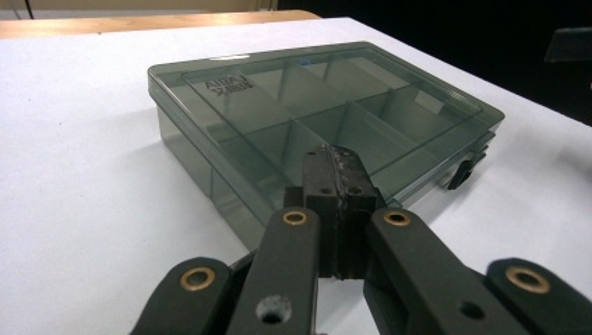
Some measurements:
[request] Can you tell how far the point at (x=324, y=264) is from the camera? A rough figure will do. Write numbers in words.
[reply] Eight centimetres
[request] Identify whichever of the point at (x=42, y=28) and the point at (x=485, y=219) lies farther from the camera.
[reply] The point at (x=42, y=28)
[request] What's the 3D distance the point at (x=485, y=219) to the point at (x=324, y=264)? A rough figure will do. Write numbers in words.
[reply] Seventeen centimetres
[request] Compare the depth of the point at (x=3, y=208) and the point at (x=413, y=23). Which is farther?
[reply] The point at (x=413, y=23)
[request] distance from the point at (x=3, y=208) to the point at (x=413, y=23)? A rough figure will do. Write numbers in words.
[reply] One hundred seven centimetres
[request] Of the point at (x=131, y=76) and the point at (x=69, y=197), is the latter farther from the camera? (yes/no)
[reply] No
